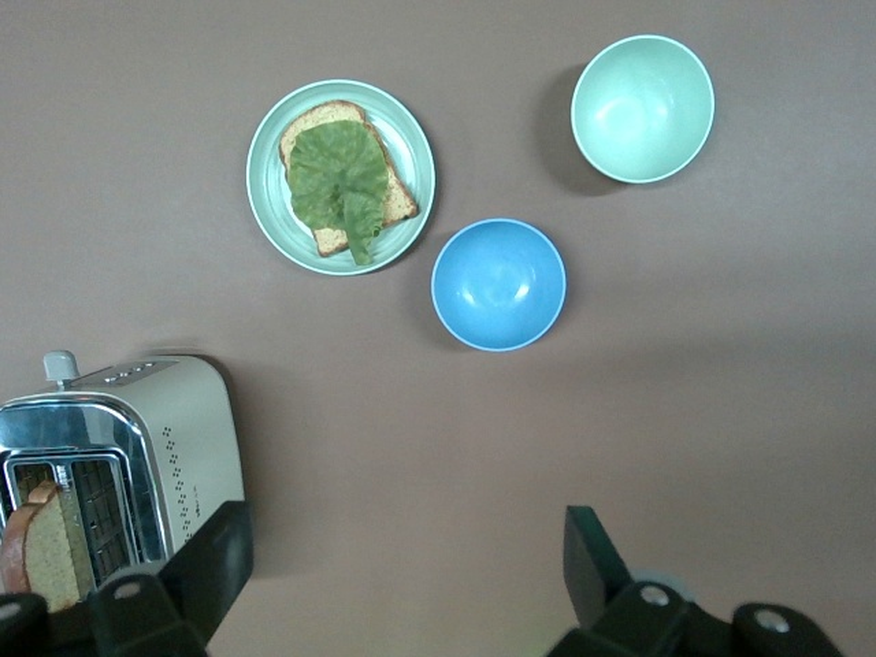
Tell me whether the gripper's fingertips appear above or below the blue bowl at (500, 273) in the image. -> below
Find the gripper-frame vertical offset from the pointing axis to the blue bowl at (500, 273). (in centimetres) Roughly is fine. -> up 9 centimetres
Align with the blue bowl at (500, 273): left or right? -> right
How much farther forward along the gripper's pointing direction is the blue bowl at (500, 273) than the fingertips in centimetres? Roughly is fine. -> approximately 43 centimetres
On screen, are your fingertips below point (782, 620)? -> no
